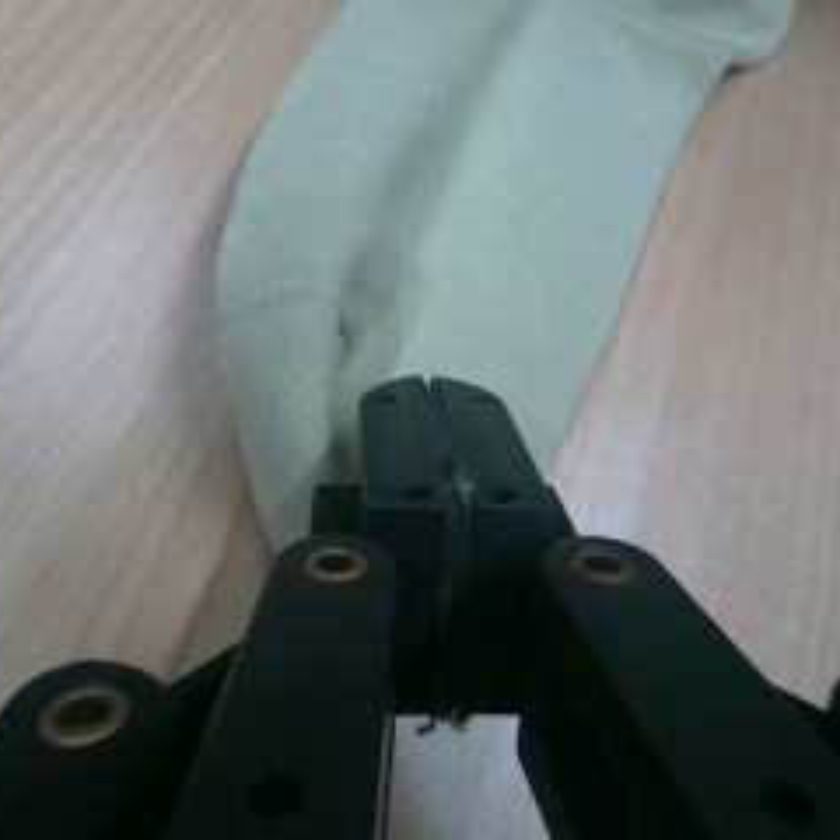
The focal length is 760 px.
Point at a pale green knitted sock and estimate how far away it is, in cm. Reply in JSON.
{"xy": [460, 166], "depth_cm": 14.0}
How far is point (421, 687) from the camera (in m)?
0.077
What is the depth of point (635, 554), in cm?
7.2
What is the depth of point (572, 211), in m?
0.143
